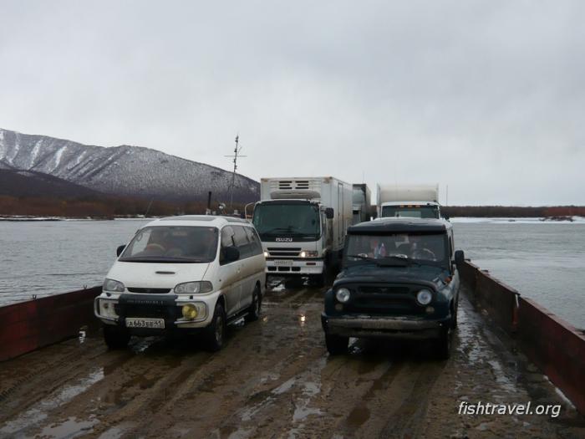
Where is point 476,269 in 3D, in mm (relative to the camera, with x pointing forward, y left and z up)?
(15125, -4876, -1327)

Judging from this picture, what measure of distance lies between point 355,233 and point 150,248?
10.9 ft

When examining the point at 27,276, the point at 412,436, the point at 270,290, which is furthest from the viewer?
the point at 27,276

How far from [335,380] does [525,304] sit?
3747 millimetres

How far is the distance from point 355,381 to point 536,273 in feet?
69.5

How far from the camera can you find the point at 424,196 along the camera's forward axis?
21375 millimetres

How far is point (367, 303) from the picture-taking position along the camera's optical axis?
7977 mm

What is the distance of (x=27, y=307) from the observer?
8.45m

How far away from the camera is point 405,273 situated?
8.19 m

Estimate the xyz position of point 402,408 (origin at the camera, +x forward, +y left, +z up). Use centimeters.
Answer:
(609, -117, -201)

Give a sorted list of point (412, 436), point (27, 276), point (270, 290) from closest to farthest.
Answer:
point (412, 436) → point (270, 290) → point (27, 276)

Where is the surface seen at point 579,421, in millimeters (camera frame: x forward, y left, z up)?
(5676, -2850, -2008)

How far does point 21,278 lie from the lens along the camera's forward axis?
83.4 feet

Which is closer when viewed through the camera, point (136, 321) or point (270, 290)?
point (136, 321)

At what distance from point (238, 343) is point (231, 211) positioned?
15716 millimetres

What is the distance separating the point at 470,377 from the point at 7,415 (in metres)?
5.40

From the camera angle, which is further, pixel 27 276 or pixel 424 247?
pixel 27 276

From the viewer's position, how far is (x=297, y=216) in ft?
53.7

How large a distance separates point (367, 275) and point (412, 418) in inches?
105

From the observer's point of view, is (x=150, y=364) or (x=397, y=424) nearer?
(x=397, y=424)

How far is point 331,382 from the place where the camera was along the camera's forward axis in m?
7.08

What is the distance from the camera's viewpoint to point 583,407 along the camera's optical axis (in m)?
5.86

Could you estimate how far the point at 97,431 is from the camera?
17.7 feet
